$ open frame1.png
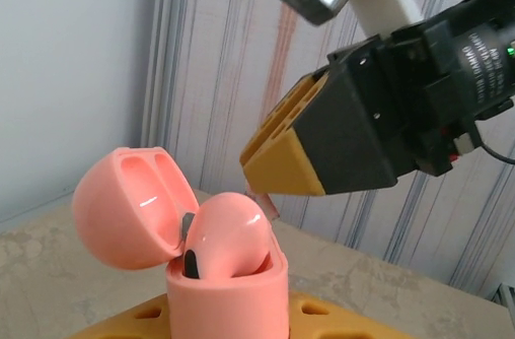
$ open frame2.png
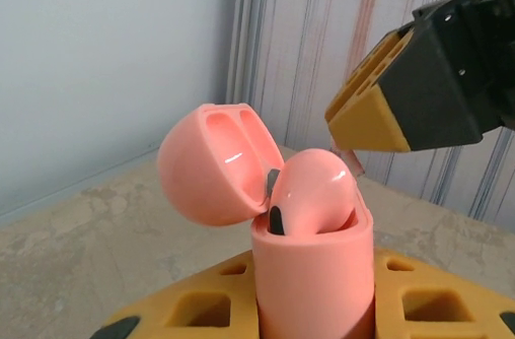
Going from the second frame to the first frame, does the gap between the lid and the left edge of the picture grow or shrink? shrink
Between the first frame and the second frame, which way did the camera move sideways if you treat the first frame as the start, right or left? left
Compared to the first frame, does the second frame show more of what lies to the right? no
